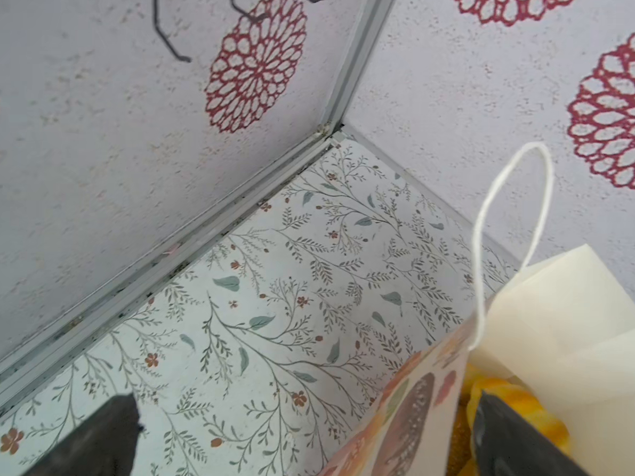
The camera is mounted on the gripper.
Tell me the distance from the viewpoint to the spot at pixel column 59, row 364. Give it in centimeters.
37.2 centimeters.

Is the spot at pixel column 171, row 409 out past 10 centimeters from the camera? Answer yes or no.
Yes.

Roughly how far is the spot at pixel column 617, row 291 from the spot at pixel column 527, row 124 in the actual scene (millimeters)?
350 millimeters.

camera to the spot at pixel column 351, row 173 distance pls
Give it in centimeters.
60.7 centimeters.

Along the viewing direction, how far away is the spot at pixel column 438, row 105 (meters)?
0.580 meters.

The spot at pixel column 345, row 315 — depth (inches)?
18.6 inches.

